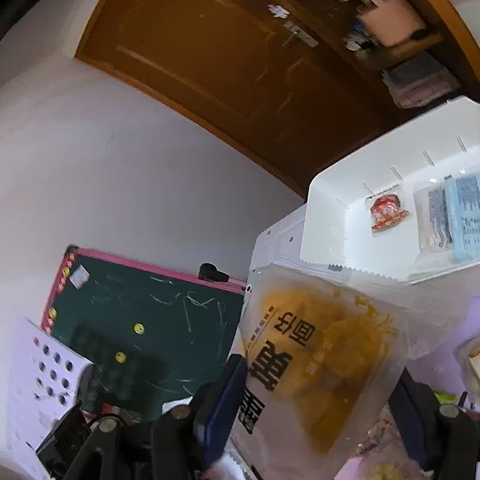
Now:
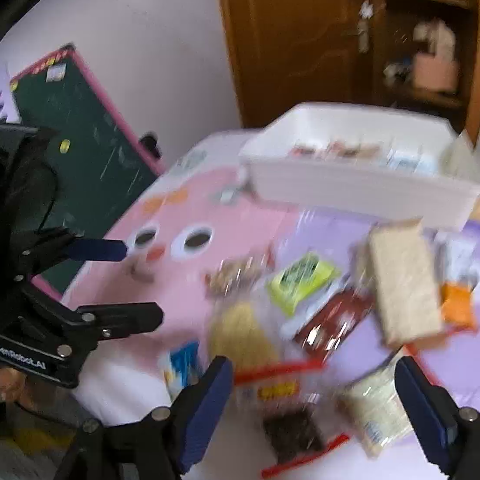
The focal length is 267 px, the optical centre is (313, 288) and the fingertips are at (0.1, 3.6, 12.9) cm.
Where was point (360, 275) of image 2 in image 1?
[478, 397]
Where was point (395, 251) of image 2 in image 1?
out of view
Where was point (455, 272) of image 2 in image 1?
out of view
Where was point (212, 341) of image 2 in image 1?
out of view
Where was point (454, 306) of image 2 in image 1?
out of view
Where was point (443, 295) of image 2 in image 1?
out of view
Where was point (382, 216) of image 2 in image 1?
[477, 295]
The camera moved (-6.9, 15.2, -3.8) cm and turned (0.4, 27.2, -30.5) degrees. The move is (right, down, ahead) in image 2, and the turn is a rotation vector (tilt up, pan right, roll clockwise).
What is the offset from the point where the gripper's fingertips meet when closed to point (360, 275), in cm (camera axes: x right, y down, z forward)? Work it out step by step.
Match in image 1: (478, 397)
Lens distortion: too large to triangulate
Depth ≈ 26.9 cm
Right of the camera = (x − centre x) × depth ÷ focal length = (360 − 313) × 26.9 ÷ 267 = 4.7 cm
Down from the camera = (y − centre y) × depth ÷ focal length = (275 − 288) × 26.9 ÷ 267 = -1.3 cm
From the fingertips = (right, down, depth) − fingertips = (4.7, -1.3, 26.9) − (0.1, 3.6, 12.9) = (4.6, -4.9, 14.0) cm
Would closing now pinch that exact spot? no
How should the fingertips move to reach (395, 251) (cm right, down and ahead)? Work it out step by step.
Match in image 1: out of view, so can't triangulate
Depth ≈ 24.6 cm
Right of the camera ≈ 7.9 cm
Down from the camera ≈ -3.6 cm
From the fingertips = (right, down, depth) − fingertips = (7.9, -3.6, 24.6) − (0.1, 3.6, 12.9) = (7.8, -7.2, 11.7) cm
Would closing now pinch that exact spot? no
